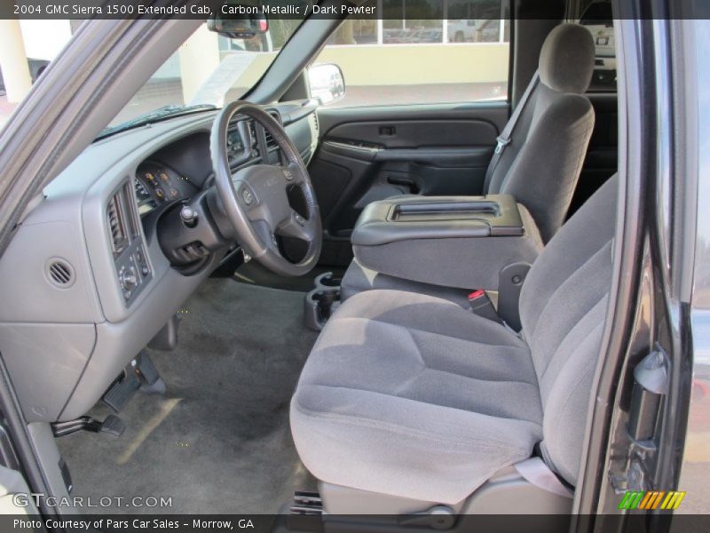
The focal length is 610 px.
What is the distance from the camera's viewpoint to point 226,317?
242cm

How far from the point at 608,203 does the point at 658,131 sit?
544 mm

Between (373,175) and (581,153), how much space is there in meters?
1.21

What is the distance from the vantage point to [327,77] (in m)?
2.93

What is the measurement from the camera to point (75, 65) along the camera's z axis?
0.89m

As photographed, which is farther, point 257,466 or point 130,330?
point 257,466

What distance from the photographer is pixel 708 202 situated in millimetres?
735

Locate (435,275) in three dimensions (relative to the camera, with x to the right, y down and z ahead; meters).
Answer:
(0.24, 0.03, 1.80)

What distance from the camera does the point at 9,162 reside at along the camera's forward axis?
37.3 inches

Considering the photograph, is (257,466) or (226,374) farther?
(226,374)

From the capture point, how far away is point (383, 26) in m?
3.39

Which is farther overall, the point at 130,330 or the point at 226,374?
the point at 226,374

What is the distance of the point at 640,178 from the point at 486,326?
0.83 meters

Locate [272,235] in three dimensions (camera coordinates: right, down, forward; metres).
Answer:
(-0.21, -0.08, 1.54)

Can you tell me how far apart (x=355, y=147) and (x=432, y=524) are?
2082 millimetres

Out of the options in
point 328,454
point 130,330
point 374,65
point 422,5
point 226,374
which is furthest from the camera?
point 374,65

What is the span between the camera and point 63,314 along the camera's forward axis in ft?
3.96

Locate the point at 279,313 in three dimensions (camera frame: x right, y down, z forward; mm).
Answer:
(-312, 192, 2494)

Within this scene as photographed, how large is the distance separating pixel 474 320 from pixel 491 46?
6.19 feet

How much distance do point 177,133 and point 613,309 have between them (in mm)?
1271

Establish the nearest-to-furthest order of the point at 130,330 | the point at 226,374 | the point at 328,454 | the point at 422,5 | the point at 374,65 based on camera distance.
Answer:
the point at 328,454, the point at 130,330, the point at 226,374, the point at 422,5, the point at 374,65

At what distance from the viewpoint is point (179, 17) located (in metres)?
0.87

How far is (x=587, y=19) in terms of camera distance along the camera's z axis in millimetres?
2453
